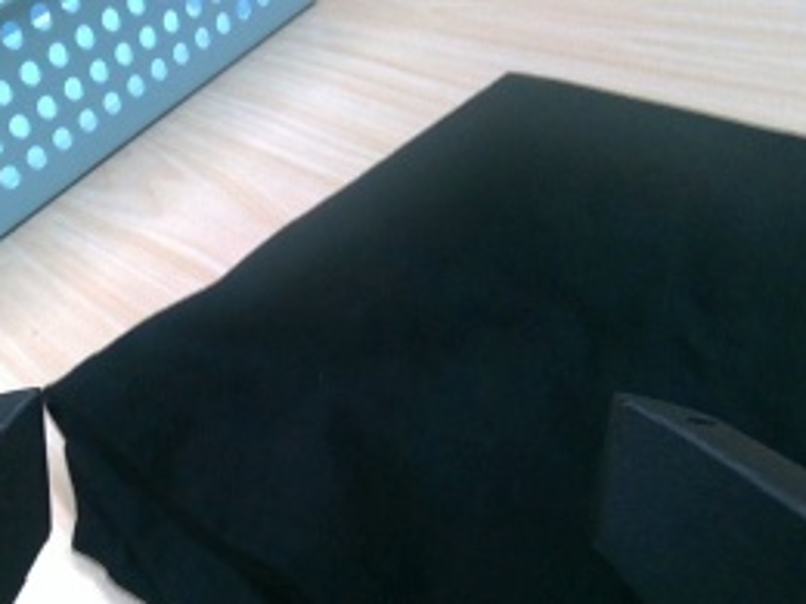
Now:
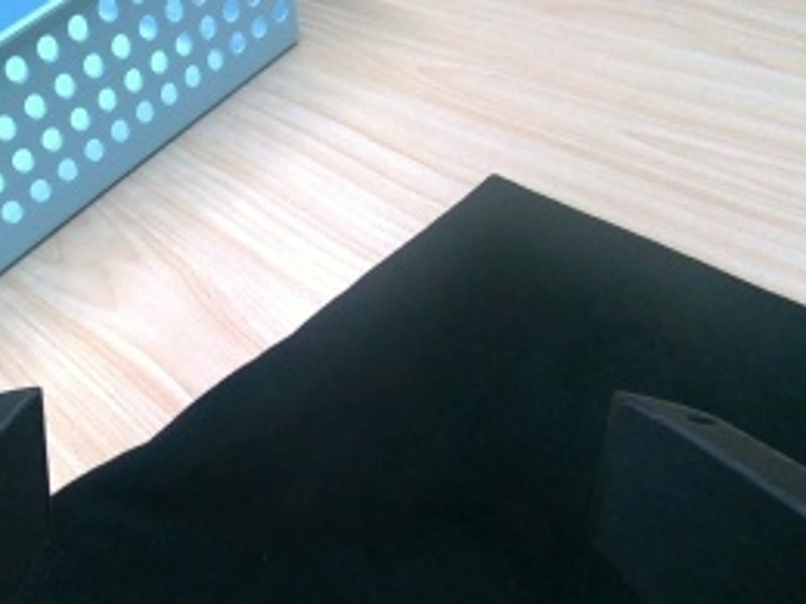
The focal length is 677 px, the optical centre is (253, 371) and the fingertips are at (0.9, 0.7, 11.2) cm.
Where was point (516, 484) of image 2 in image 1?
[551, 292]
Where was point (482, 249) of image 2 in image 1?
[492, 130]
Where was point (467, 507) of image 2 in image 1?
[508, 314]
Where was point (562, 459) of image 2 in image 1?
[592, 270]
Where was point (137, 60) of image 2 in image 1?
[151, 17]
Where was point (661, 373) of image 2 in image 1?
[678, 199]
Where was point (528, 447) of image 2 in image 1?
[559, 262]
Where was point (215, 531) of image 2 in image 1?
[271, 349]
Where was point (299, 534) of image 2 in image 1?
[351, 349]
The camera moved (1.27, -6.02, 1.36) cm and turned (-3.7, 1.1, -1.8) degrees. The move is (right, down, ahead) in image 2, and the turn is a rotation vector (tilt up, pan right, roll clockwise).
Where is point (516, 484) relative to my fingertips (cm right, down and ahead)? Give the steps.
Same point in image 1: (551, 292)
Lens distortion: small
Corrected for the turn = (551, 292) rotated by (3.7, -1.1, 1.8) degrees = (541, 257)
Shift in y = 257 − 484 = -227 px
Pixels from centre = 257 − 371 = -114 px
Depth = (focal length × move down − pixels from centre × move ahead) / shift = (677 × (-6.02) − (-114) × 1.36) / (-227) = (-4075.54 − (-155.04)) / (-227) = -3920.5 / (-227) = 17.3 cm
Right of the camera = (x − centre x) × depth / focal length = (516 − 253) × 17.3 / 677 = 6.7 cm
Down from the camera = (y − centre y) × depth / focal length = (484 − 371) × 17.3 / 677 = 2.9 cm
Offset = (right, down, depth) − fingertips = (6.7, 2.9, 17.3) − (0.9, 0.7, 11.2) = (5.8, 2.2, 6.1) cm
Is that point where the fingertips would close? no
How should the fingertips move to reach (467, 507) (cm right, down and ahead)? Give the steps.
Same point in image 1: (508, 314)
Lens distortion: small
Corrected for the turn = (508, 314) rotated by (3.7, -1.1, 1.8) degrees = (497, 278)
Shift in y = 278 − 507 = -229 px
Pixels from centre = 278 − 371 = -93 px
Depth = (focal length × move down − pixels from centre × move ahead) / shift = (677 × (-6.02) − (-93) × 1.36) / (-229) = (-4075.54 − (-126.48)) / (-229) = -3949.06 / (-229) = 17.2 cm
Right of the camera = (x − centre x) × depth / focal length = (467 − 253) × 17.2 / 677 = 5.4 cm
Down from the camera = (y − centre y) × depth / focal length = (507 − 371) × 17.2 / 677 = 3.5 cm
Offset = (right, down, depth) − fingertips = (5.4, 3.5, 17.2) − (0.9, 0.7, 11.2) = (4.5, 2.8, 6.0) cm
Is that point where the fingertips would close? no
